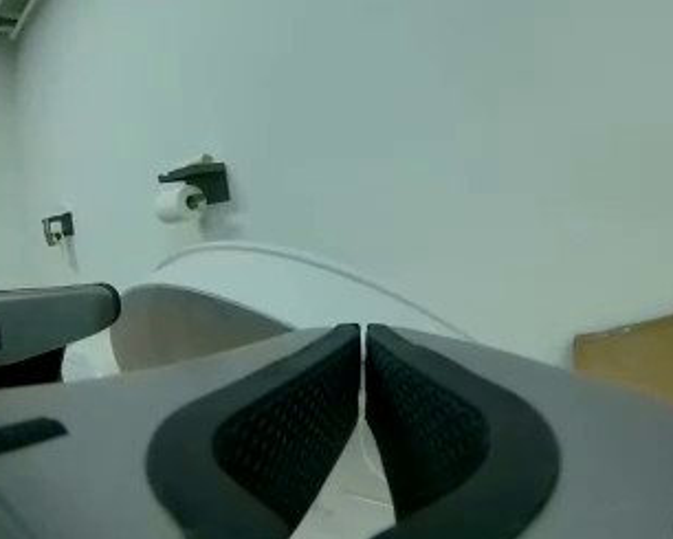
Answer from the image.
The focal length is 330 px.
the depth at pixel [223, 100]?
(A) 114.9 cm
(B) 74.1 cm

B

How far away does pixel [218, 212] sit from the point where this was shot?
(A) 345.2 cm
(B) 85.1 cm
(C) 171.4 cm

B

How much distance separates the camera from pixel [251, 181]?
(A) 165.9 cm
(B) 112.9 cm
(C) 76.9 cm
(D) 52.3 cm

C

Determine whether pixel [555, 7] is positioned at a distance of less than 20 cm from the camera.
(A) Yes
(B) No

B

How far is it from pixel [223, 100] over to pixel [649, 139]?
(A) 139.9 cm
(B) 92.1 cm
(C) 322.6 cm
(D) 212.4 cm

B

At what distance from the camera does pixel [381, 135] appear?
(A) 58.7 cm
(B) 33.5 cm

A

